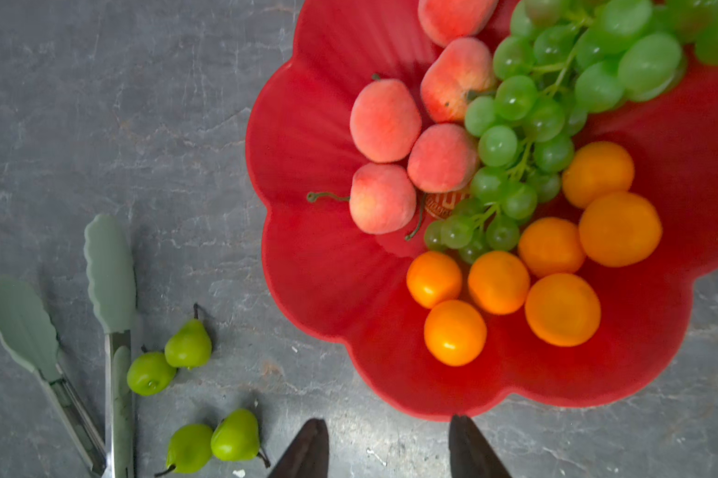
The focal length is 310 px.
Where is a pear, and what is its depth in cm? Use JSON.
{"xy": [187, 348], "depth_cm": 23.5}
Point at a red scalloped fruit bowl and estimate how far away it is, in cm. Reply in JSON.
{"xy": [707, 141], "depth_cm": 14.0}
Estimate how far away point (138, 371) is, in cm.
24.2
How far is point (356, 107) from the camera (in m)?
0.176
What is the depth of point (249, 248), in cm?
25.1
